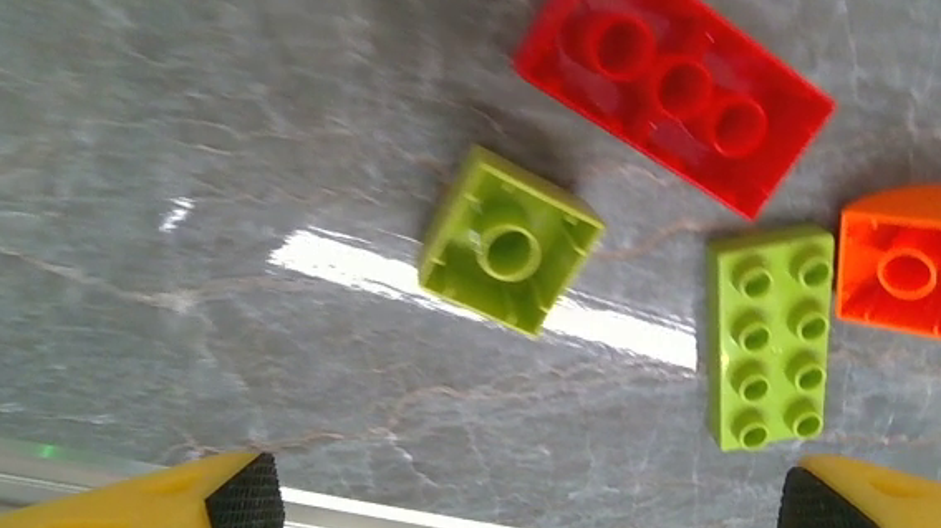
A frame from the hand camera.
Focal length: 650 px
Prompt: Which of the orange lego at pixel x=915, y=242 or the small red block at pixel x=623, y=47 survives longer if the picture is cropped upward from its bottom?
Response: the small red block

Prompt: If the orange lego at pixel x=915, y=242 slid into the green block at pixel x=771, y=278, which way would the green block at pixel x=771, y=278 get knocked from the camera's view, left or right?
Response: left

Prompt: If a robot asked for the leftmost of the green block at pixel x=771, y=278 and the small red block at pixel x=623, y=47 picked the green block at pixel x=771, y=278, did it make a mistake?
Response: yes

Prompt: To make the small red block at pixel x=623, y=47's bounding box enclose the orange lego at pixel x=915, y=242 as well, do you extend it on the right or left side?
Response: right

